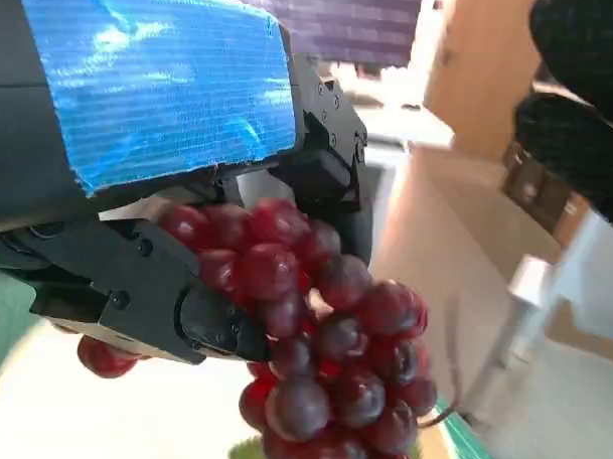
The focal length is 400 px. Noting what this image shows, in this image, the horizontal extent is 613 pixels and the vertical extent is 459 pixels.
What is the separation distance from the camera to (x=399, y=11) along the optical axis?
1133 millimetres

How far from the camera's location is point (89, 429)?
0.23m

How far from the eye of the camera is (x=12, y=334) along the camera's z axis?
12.51 inches

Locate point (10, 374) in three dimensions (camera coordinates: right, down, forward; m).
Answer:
(-0.155, 0.076, 0.202)

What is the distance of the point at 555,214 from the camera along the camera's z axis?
2.16m

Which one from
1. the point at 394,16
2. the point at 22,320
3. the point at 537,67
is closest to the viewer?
the point at 22,320

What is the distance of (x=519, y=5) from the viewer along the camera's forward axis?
271.7cm

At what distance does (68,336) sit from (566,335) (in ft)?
2.92

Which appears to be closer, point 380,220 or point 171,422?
point 171,422

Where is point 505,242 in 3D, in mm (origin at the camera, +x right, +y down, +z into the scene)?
(1145, 72, 2271)

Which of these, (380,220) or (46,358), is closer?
(46,358)

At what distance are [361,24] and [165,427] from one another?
3.895ft

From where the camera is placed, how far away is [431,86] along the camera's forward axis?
321.1cm

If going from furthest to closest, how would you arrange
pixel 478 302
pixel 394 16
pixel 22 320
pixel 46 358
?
pixel 478 302, pixel 394 16, pixel 22 320, pixel 46 358

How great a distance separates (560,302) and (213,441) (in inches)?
30.13

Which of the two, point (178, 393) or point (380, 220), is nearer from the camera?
point (178, 393)

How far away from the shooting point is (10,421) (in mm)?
194

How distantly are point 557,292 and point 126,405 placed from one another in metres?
0.79

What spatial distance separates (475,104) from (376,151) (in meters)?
2.31

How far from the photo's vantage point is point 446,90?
315.4 centimetres

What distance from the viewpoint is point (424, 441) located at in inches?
8.82

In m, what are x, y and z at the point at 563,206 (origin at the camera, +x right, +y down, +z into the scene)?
(1.363, -0.120, 2.096)

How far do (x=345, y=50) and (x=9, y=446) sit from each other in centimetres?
122.3
